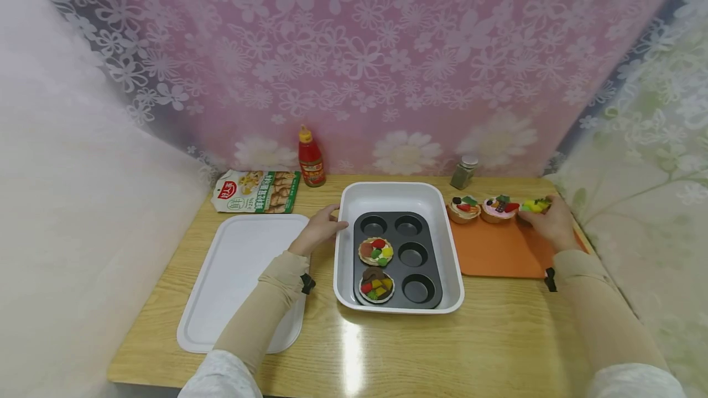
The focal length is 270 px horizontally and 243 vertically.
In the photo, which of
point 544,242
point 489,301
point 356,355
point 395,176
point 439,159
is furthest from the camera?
point 395,176

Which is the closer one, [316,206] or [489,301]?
[489,301]

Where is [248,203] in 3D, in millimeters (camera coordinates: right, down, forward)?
(-278, 13, 752)

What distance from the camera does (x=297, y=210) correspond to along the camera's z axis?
743 mm

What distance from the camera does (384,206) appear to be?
26.83 inches

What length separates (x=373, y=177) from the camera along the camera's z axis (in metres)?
0.83

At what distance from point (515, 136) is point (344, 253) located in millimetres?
531

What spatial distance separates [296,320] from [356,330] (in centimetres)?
12.2

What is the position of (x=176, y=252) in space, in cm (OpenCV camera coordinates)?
(-42.0, 14.7, 65.5)

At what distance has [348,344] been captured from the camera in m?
0.50

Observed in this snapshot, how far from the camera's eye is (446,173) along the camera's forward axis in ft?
2.59

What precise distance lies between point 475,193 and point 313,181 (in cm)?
46.9

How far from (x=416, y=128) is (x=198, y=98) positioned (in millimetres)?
520

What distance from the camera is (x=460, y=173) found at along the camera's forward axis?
2.384ft

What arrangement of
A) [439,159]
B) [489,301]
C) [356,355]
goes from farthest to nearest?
[439,159], [489,301], [356,355]

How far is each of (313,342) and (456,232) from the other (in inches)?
16.82

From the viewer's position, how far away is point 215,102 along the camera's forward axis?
62.4 cm

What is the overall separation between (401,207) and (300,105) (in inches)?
14.44

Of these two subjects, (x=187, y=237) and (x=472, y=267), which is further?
(x=187, y=237)

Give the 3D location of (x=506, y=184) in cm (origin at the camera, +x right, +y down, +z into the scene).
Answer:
(47.1, -4.9, 78.5)

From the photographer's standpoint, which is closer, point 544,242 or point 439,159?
point 544,242

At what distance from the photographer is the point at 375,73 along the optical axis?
52.9 centimetres

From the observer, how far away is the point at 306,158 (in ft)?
2.33
